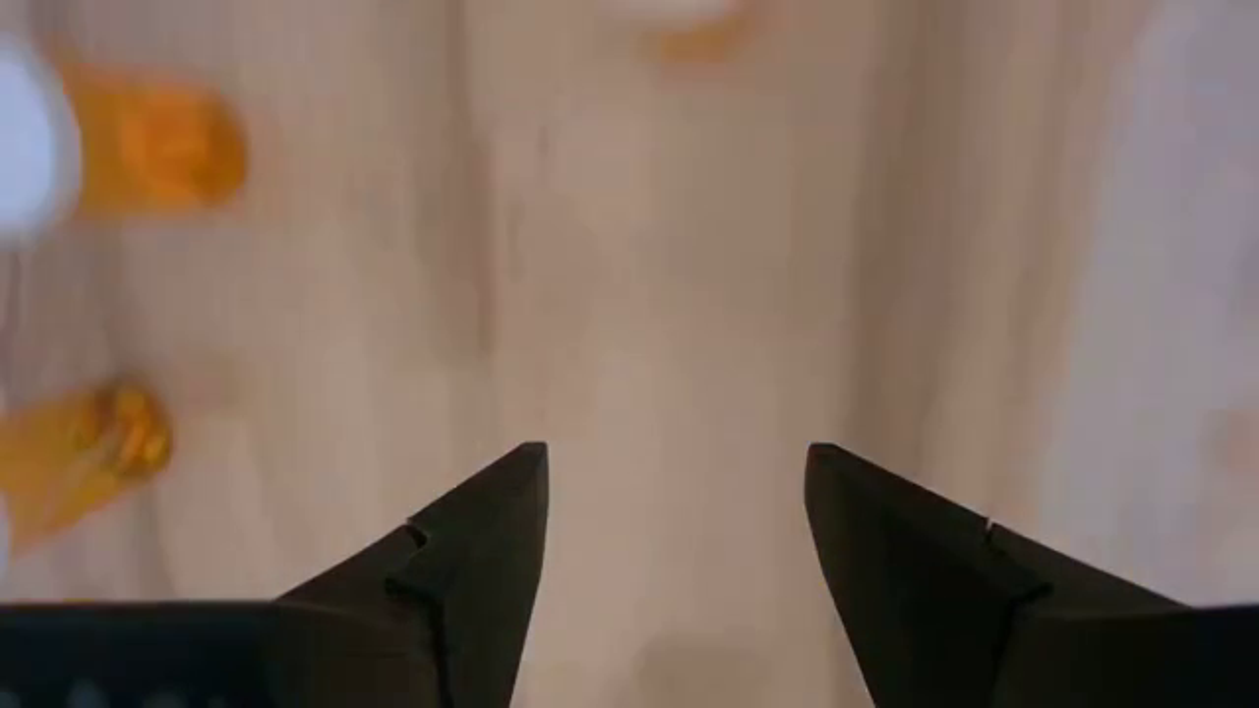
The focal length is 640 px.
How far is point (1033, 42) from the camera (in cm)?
16.0
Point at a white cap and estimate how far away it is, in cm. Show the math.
Location: (42, 158)
Opposite edges: (41, 59), (41, 231)
Size in the image = 231 - 59 = 172 px
Actual size ≈ 3.7 cm
Distance from the camera = focal length * actual size / size in the image = 640 * 3.7 / 172 = 13.8 cm
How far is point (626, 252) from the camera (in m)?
0.184
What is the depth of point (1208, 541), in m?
0.188
